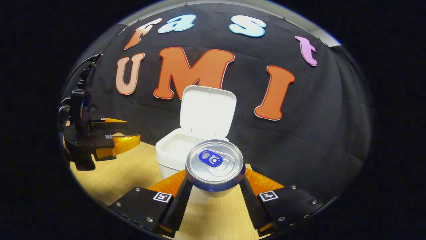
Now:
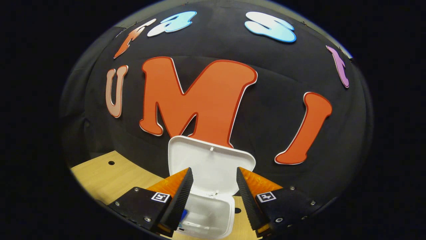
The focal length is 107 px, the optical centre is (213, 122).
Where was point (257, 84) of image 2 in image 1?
[235, 61]
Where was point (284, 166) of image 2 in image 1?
[264, 121]
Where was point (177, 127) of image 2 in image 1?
hidden
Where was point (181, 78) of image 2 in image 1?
[189, 60]
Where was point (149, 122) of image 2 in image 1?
[163, 90]
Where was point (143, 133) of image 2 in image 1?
[155, 100]
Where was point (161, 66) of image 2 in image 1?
[175, 53]
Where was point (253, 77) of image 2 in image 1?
[232, 57]
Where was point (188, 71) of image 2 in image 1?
[193, 55]
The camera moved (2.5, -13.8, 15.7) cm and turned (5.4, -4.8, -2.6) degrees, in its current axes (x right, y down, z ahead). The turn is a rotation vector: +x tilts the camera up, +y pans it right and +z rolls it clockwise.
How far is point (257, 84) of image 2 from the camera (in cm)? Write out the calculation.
Match in image 1: (235, 61)
Lens distortion: too large to triangulate
Depth ≈ 22.8 cm
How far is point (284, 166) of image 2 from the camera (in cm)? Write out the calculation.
Match in image 1: (264, 121)
Lens distortion: too large to triangulate
Depth ≈ 29.6 cm
